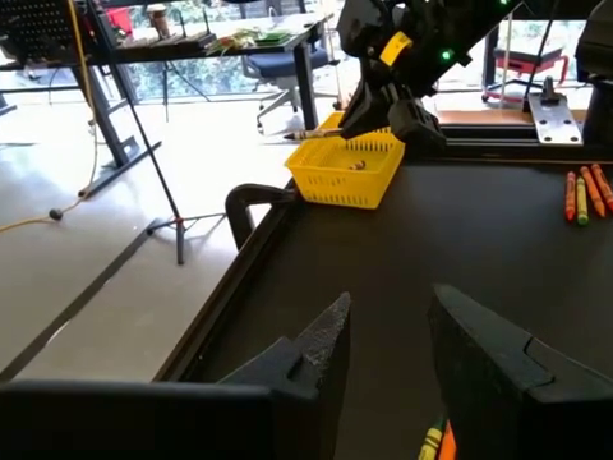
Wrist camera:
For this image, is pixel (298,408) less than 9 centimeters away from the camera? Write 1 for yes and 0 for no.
1
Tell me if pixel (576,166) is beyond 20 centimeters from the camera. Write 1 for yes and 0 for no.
1
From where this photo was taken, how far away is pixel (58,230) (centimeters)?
Roughly 226.8 centimeters from the viewpoint.
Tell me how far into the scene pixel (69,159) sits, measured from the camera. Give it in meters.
3.046 meters or so.
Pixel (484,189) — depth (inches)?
Pixel (484,189) sits about 18.0 inches away.
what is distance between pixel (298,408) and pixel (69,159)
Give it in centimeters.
My estimate is 345.8 centimeters.
